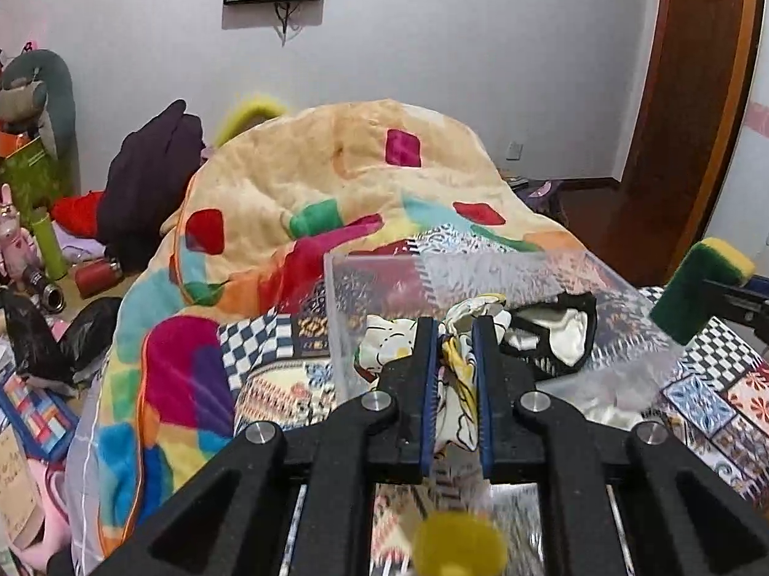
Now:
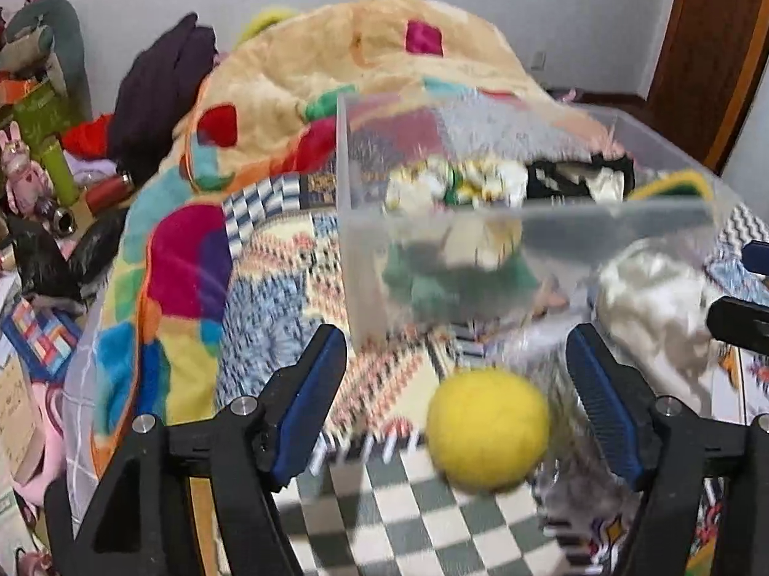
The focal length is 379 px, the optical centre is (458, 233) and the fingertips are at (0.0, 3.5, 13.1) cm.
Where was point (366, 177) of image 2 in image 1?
[352, 324]
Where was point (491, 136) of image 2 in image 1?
[466, 272]
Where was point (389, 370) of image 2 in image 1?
[383, 511]
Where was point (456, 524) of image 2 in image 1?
out of view
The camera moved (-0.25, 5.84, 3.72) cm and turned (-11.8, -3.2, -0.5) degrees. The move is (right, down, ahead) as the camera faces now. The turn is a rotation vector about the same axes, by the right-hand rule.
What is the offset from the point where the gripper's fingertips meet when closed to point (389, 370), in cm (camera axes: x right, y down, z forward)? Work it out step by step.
Same point in image 1: (383, 511)
Lens distortion: too large to triangulate
Estimated depth ≈ 17.0 cm
Right of the camera ≈ -3.3 cm
Down from the camera ≈ 6.6 cm
From the fingertips = (right, down, depth) - fingertips = (-3.3, 6.6, 17.0) - (0.0, 3.5, 13.1) = (-3.3, 3.1, 3.9) cm
If I closed now, would that point be between the fingertips? no
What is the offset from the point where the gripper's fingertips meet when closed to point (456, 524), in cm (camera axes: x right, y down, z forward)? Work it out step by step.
Same point in image 1: out of view, so can't triangulate
Estimated depth ≈ 11.4 cm
Right of the camera ≈ -0.1 cm
Down from the camera ≈ 11.2 cm
From the fingertips = (right, down, depth) - fingertips = (-0.1, 11.2, 11.4) - (0.0, 3.5, 13.1) = (-0.1, 7.7, -1.7) cm
If I closed now, would that point be between the fingertips? no
